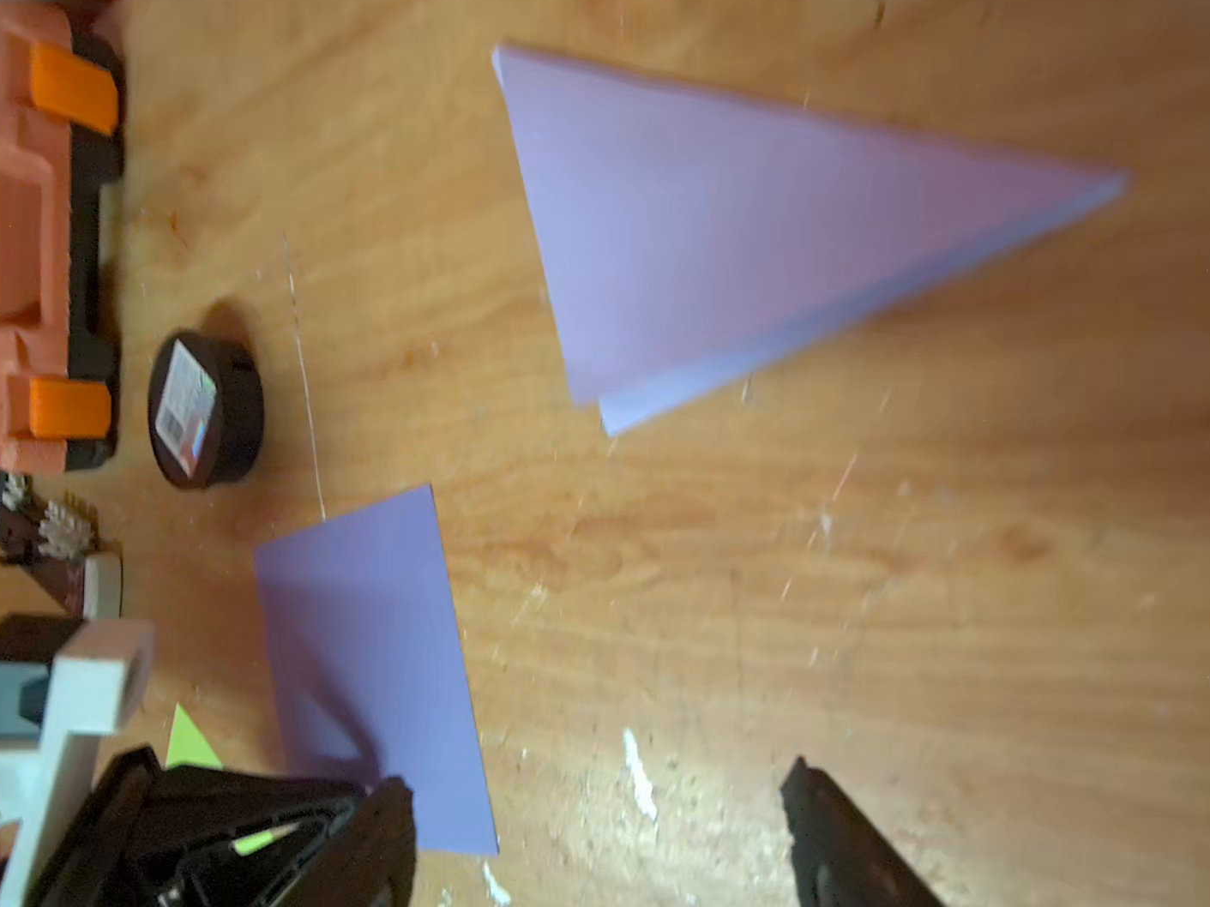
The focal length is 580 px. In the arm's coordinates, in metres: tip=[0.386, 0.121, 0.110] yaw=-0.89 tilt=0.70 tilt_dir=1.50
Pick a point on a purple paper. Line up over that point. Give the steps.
Purple paper: pixel (376, 715)
Going straight down, the gripper lands at: (771, 652)
Offset right in the image ≈ -0.187 m
Offset up in the image ≈ -0.059 m
Image right, in the arm's axes = (cos(yaw), sin(yaw)) = (cos(-0.89), sin(-0.89)) = (0.629, -0.777)
Image up, in the arm's axes = (-sin(yaw), cos(yaw)) = (0.777, 0.629)
Move = offset right × image right + offset up × image up = -0.187 × (0.629, -0.777) + (-0.059) × (0.777, 0.629) = (-0.163, 0.108) m
New position = tip + move = (0.386, 0.121) + (-0.163, 0.108) = (0.223, 0.229) m
Distance to move = √((-0.163)² + 0.108²) = 0.196 m
Lined up already (within 0.02 m)? 0.196 ≥ 0.02, so no
